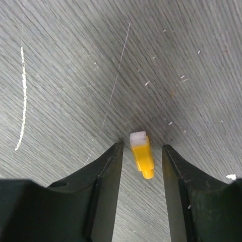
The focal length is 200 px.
Q: depth from camera for the yellow pen cap at (x=141, y=154)
Round it.
A: 0.14 metres.
